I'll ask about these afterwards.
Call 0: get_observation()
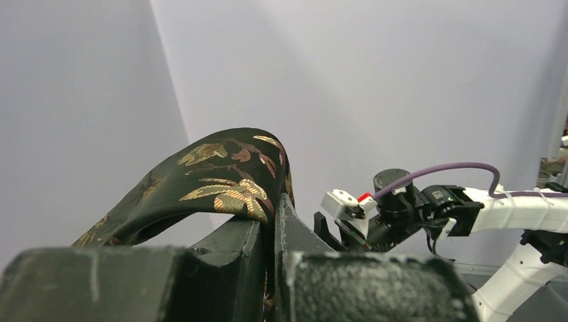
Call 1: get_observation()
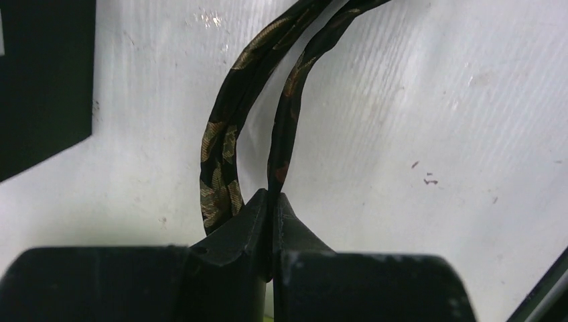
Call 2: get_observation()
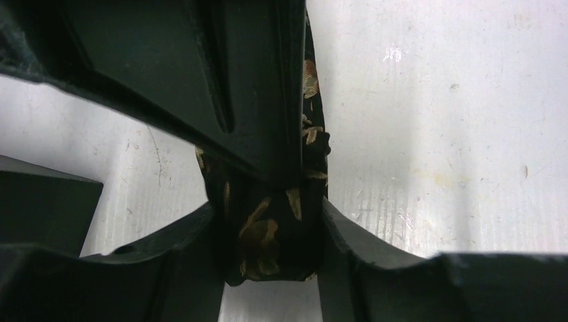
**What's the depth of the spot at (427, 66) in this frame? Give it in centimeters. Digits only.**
16.2

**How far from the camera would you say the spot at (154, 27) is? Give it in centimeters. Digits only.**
6.3

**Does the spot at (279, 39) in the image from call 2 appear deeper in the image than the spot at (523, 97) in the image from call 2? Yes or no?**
no

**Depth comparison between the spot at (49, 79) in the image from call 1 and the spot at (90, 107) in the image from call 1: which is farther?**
spot at (90, 107) in the image from call 1

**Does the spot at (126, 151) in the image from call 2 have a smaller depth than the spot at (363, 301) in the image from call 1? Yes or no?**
no

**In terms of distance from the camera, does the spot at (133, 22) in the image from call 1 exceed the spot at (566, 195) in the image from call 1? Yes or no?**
no

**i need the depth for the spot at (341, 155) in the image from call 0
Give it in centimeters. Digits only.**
85.1

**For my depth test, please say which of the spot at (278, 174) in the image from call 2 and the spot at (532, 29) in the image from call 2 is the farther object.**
spot at (532, 29) in the image from call 2

